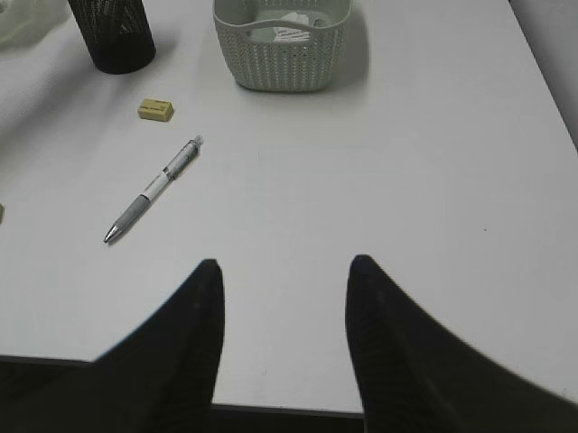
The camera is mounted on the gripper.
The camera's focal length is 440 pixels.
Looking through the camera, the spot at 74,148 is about 18.5 inches away.
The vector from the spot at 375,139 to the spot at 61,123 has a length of 13.5 inches.
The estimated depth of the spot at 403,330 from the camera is 3.3 inches.
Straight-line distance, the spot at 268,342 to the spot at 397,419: 10.8 inches.
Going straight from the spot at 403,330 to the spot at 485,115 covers 18.3 inches.
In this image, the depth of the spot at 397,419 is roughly 3.1 inches.
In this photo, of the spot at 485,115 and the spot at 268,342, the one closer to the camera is the spot at 268,342.
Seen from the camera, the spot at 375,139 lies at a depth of 18.5 inches.
